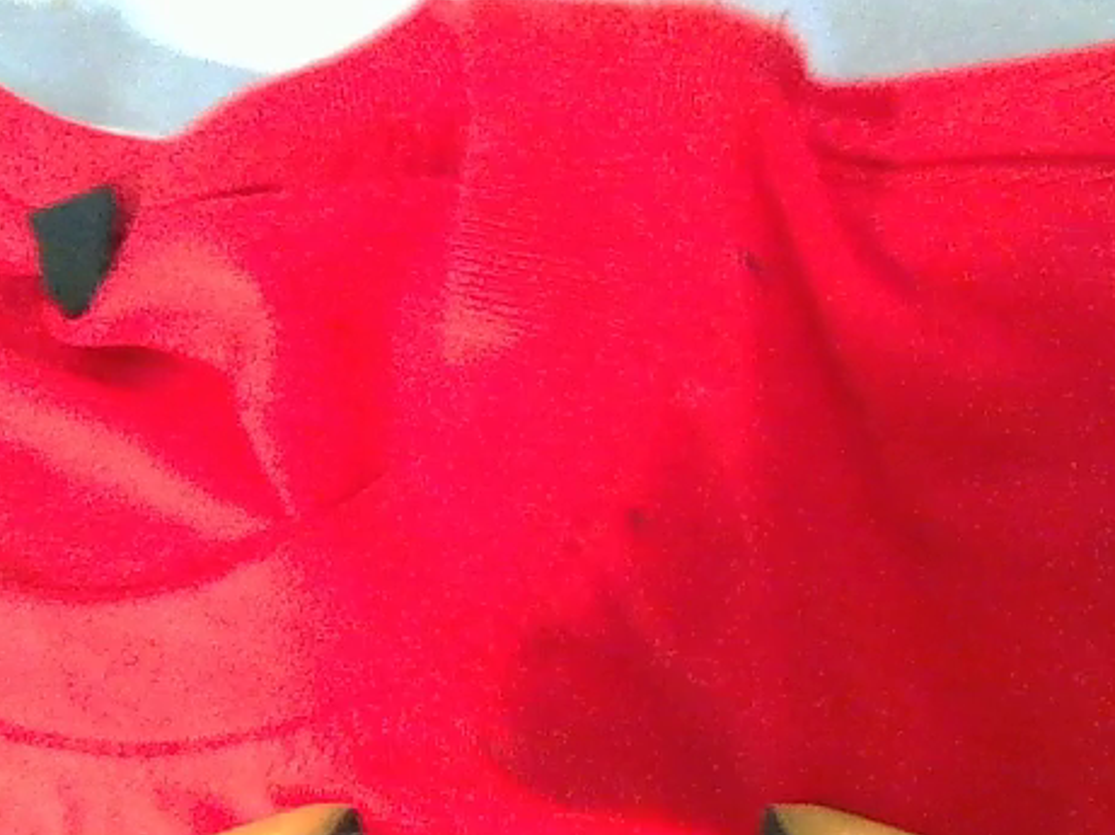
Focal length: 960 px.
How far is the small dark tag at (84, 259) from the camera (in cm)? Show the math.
Actual size ≈ 1.4 cm
Edges: (72, 198), (92, 298)
Apparent size = √((92 - 72)² + (298 - 198)²) = 102 px
Distance = focal length × actual size / apparent size = 960 × 1.4 / 102 = 13.2 cm
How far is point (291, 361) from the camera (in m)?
0.115
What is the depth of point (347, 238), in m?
0.116
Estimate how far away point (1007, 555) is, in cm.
9.8
